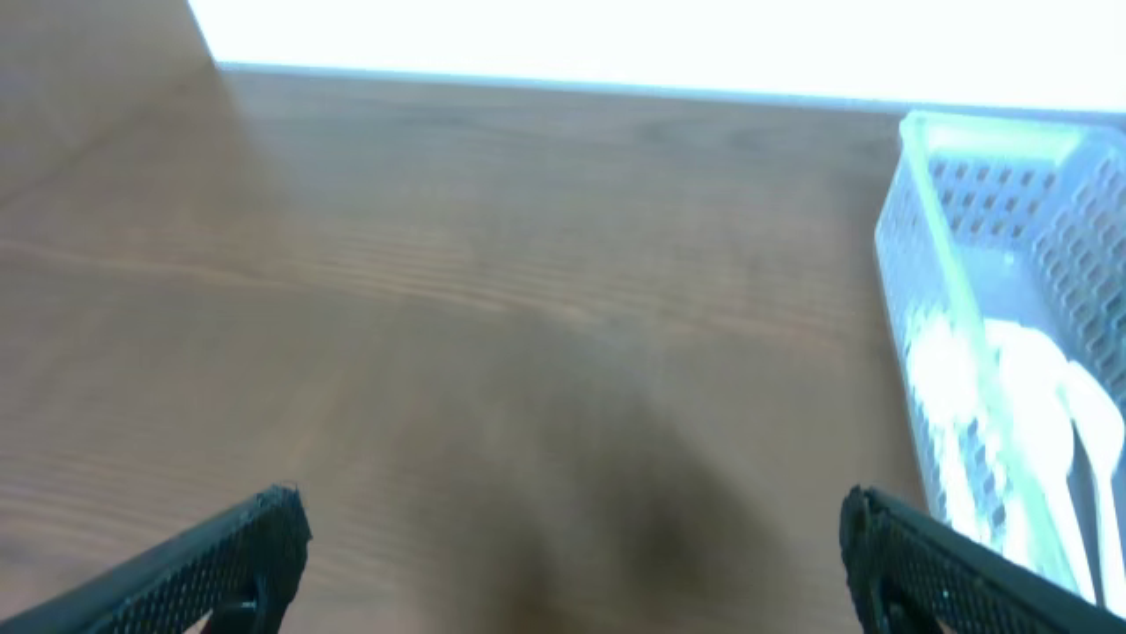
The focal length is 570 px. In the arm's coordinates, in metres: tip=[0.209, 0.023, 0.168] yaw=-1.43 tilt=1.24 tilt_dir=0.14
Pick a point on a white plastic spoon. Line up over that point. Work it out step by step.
White plastic spoon: pixel (1096, 416)
Spot straight below the gripper: below the picture
Error right in the picture: about 0.276 m
Error up in the picture: about 0.130 m
Picture right, in the arm's axes = (cos(yaw), sin(yaw)) = (cos(-1.43), sin(-1.43)) = (0.140, -0.990)
Picture up, in the arm's axes = (-sin(yaw), cos(yaw)) = (0.990, 0.140)
Move = error right * picture right + error up * picture up = 0.276 * (0.140, -0.990) + 0.130 * (0.990, 0.140) = (0.167, -0.255) m
New position = tip + move = (0.209, 0.023) + (0.167, -0.255) = (0.376, -0.232) m
Distance to move = sqrt(0.167^2 + (-0.255)^2) = 0.305 m
Lined up before moving (within 0.02 m)? 0.305 >= 0.02, so no
